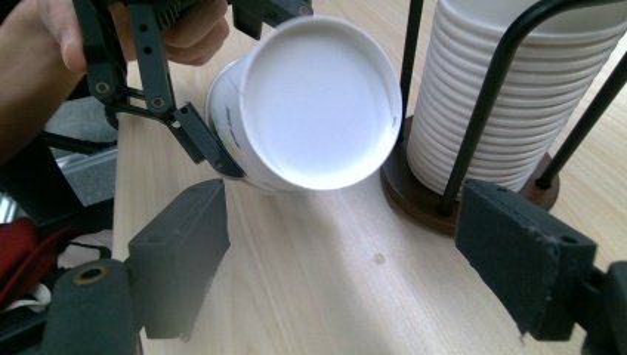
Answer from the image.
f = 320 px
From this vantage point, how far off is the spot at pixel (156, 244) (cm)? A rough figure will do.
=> I'd say 6 cm.
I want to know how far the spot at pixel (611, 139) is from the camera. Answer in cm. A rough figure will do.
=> Estimated at 22 cm.
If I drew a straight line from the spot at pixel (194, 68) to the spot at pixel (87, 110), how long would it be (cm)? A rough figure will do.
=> It's about 115 cm.
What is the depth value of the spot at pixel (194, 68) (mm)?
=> I'd say 322 mm.
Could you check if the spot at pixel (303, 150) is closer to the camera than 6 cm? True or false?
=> false
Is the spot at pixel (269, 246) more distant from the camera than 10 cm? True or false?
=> true
